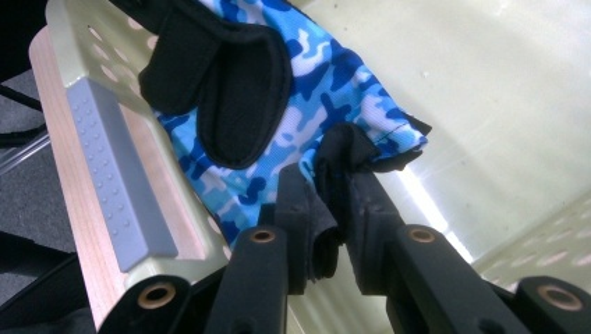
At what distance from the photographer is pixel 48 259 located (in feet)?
1.348

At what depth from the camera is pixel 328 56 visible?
0.088 metres

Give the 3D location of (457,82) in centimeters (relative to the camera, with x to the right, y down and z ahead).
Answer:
(9.3, -4.8, 17.2)

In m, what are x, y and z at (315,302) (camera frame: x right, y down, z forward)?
(0.010, 0.066, 0.146)

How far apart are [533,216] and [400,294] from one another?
0.384 feet

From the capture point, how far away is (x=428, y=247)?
0.062 meters

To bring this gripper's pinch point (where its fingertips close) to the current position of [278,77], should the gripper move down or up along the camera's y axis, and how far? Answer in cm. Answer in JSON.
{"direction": "up", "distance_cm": 3.2}

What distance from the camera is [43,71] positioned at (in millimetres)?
251

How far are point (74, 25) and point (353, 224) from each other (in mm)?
145

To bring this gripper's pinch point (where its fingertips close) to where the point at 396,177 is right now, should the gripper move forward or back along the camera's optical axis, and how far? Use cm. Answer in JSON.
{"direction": "forward", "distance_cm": 4.8}

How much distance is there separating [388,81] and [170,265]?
0.502ft

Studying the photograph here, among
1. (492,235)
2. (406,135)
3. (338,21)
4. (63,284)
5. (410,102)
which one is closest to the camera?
(406,135)

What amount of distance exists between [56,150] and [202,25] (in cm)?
19.4

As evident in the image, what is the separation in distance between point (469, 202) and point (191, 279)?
131 mm

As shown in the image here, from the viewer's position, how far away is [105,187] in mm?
95

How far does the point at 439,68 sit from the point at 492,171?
67mm

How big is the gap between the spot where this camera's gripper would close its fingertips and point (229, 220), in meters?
0.037

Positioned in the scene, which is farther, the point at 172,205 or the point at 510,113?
the point at 510,113

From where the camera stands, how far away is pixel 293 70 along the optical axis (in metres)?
0.088

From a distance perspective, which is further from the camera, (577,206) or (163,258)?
(577,206)

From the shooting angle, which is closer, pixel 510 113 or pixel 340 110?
pixel 340 110

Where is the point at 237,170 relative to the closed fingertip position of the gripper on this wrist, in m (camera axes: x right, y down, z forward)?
(-0.031, -0.005, 0.005)

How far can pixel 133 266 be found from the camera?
8.4 cm

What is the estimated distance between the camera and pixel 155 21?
108mm

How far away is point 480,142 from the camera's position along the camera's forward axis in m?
0.157

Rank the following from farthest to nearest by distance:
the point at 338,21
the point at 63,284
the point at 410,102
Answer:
the point at 63,284, the point at 338,21, the point at 410,102

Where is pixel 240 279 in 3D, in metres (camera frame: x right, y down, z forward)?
(-0.010, 0.020, 0.054)
